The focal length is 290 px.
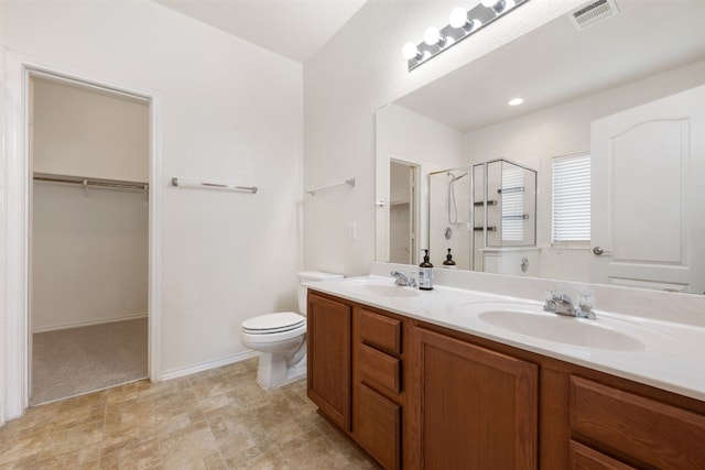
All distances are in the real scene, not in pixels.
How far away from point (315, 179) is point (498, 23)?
1.73 m

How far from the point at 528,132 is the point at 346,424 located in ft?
5.24

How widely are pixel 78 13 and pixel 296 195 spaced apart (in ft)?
6.11

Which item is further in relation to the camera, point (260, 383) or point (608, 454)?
point (260, 383)

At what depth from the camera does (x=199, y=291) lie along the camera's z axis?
2.29 metres

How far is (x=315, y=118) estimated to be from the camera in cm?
266

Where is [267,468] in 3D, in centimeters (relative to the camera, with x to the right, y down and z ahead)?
(-39, 107, 131)

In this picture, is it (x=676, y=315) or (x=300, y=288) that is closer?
(x=676, y=315)

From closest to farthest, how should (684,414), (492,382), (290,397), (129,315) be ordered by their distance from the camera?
(684,414)
(492,382)
(290,397)
(129,315)

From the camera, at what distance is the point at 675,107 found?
931mm

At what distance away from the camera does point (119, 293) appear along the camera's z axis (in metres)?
3.46

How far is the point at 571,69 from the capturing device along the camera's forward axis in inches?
45.3

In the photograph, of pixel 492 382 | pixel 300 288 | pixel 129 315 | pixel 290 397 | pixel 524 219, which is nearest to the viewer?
pixel 492 382

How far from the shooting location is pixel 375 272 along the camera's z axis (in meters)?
2.02

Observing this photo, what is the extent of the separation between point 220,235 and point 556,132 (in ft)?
7.63

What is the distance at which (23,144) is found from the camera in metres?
1.69

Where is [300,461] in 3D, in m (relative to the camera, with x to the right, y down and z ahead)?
(-0.25, 1.07, 1.34)

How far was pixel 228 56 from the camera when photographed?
2.43 metres

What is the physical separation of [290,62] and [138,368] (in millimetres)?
2978

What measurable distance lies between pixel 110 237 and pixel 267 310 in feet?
7.63

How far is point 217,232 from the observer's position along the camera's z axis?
2.37 m

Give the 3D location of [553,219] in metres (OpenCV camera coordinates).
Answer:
(0.84, -0.06, 1.19)

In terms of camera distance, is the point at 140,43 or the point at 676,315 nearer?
the point at 676,315
